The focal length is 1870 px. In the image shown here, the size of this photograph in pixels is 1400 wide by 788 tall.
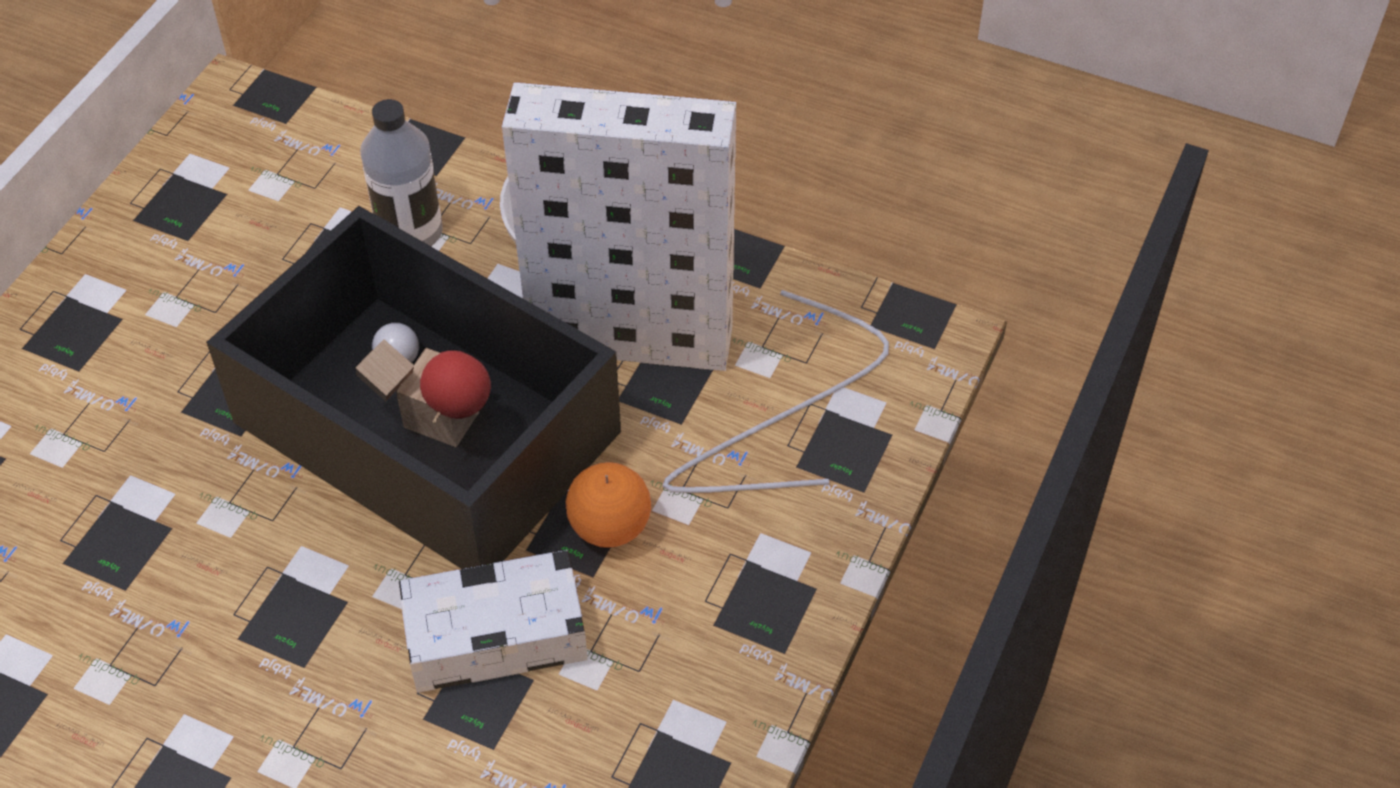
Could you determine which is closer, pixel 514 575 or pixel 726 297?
pixel 514 575

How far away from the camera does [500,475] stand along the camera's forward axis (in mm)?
1556

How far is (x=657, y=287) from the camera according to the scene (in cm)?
168.7

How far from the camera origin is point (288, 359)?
1743 millimetres

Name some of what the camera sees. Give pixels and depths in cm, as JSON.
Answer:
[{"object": "box", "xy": [492, 621], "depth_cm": 155.1}]

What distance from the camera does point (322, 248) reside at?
67.20 inches

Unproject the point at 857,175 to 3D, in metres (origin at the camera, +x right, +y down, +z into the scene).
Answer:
(0.238, -0.331, 2.832)

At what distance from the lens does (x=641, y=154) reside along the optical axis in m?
1.55

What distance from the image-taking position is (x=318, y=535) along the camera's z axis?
166.2 cm

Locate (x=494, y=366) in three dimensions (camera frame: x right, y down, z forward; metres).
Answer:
(-0.194, -0.026, 1.770)

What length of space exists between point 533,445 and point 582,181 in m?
0.23

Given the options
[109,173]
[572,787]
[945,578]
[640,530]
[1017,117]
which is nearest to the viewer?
[572,787]

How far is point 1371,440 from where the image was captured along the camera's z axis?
8.305ft

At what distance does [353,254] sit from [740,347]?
1.230ft

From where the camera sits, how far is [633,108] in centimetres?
156.0

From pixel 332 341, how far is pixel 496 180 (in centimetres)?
25.7

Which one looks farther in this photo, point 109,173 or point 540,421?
point 109,173

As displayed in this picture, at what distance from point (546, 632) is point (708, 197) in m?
0.39
